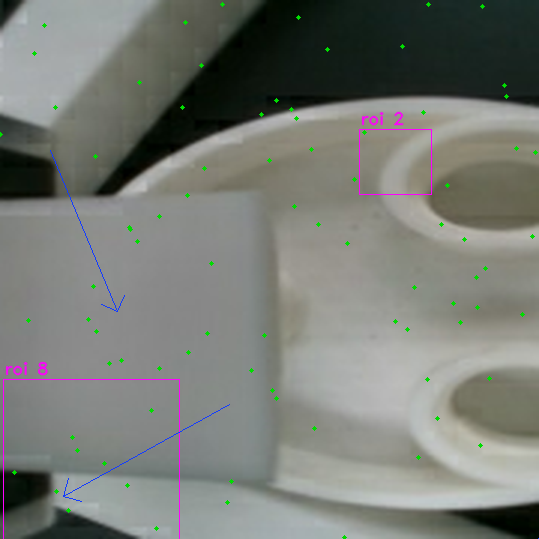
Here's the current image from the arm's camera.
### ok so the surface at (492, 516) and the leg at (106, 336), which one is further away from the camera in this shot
surface at (492, 516)

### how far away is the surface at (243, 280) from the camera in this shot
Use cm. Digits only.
6.6

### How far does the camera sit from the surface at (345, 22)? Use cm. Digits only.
15.0

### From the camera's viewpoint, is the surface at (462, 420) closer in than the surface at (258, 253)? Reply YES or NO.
NO

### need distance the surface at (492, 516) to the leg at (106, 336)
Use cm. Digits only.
10.7

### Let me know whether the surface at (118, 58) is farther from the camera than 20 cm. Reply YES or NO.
NO

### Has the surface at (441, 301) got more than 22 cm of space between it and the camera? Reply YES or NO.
NO

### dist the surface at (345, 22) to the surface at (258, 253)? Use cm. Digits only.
11.3

